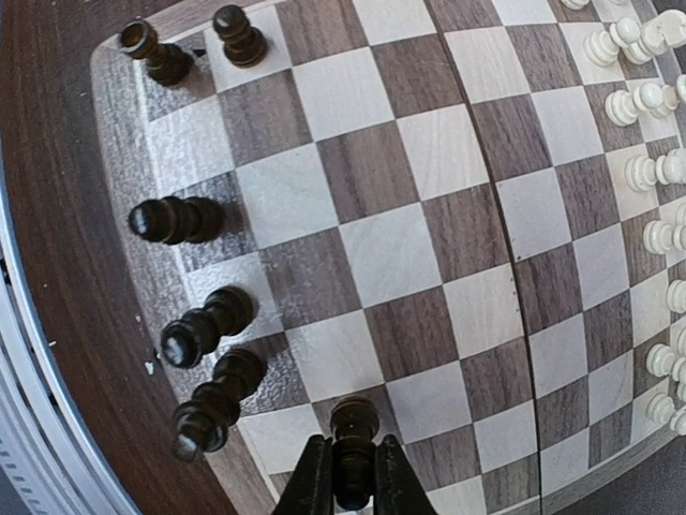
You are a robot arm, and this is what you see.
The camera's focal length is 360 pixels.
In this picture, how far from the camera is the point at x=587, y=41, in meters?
0.117 m

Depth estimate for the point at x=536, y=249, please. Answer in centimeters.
12.7 cm

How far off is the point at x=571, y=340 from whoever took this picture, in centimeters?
13.1 cm

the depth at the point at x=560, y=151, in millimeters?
124 mm

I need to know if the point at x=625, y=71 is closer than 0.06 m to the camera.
No

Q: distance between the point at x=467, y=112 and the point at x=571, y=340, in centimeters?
10.2 cm

